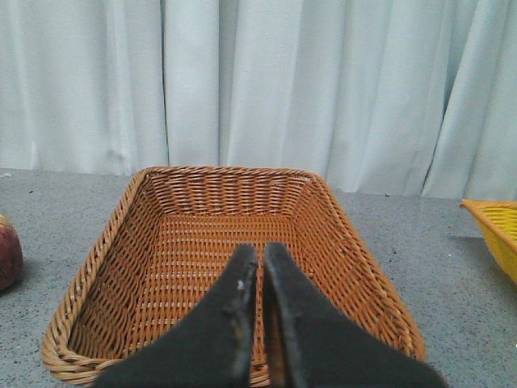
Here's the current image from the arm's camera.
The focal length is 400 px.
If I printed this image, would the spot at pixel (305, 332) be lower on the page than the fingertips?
yes

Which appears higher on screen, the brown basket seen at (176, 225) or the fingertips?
the brown basket seen at (176, 225)

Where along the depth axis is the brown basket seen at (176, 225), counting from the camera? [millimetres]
488

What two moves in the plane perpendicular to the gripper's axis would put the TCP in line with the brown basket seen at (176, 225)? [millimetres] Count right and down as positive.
[-96, 154]

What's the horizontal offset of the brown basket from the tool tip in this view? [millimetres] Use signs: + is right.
-96

